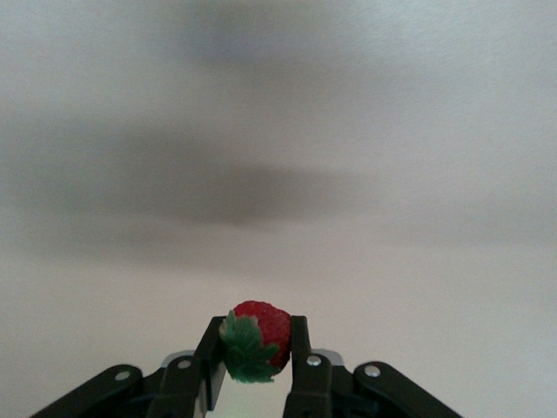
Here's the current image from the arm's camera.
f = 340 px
Query: Roughly how much farther back than the spot at pixel x=312, y=357 is the spot at pixel x=138, y=94 (cm)? Tell me briefly.
Result: Something like 11.1cm.
Query: Distance from the spot at pixel x=312, y=357 to the spot at pixel x=317, y=241 (cm)? Tell me briefly.
Result: roughly 16.2cm
Query: Seen from the camera, which is farther off, the spot at pixel x=495, y=79 or the spot at pixel x=490, y=306? Tell me briefly.
Result: Farther: the spot at pixel x=490, y=306
Query: What's the z-distance of the spot at pixel x=344, y=239 from the camera (cm)? Tell me briefly.
Result: It's about 27.2cm away.
Query: If I'm looking through this camera, how far away is the spot at pixel x=385, y=254 (cm)? Tell me briefly.
Result: I'd say 27.6cm.
Query: What distance is the spot at pixel x=317, y=241 from the camera at (cm)? Tell me briefly.
Result: Around 27.6cm.
